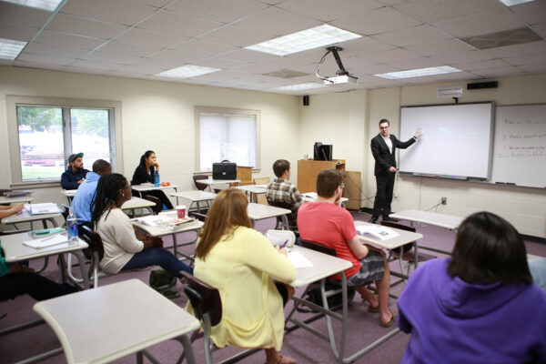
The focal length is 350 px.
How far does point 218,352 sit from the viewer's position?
2488 mm

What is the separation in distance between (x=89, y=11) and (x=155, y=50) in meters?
1.35

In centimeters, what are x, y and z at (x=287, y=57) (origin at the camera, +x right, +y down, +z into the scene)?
(19, -164, 461)

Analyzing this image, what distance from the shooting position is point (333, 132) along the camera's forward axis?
819 centimetres

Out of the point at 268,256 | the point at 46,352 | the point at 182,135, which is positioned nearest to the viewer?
the point at 268,256

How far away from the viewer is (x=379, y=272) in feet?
8.75

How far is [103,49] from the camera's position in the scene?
14.0 feet

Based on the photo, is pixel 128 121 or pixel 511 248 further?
pixel 128 121

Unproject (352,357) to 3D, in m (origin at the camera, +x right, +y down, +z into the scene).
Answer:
(0.53, 1.17, 2.34)

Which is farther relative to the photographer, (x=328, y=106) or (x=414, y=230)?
(x=328, y=106)

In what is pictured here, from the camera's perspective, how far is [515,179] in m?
5.67

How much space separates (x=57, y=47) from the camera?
416cm

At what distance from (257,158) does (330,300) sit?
18.0 ft

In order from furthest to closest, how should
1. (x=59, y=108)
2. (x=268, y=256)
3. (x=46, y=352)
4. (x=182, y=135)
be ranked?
1. (x=182, y=135)
2. (x=59, y=108)
3. (x=46, y=352)
4. (x=268, y=256)

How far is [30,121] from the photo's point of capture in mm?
5562

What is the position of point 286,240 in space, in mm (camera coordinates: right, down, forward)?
(91, 403, 2400)

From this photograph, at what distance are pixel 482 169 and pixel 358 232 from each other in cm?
433

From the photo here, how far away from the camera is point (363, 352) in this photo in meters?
2.38

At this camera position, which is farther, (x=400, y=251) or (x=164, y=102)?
(x=164, y=102)

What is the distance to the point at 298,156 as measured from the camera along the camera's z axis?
29.6 ft

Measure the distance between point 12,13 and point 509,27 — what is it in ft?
14.7

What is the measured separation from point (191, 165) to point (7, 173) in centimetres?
302

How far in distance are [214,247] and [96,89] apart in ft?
17.4
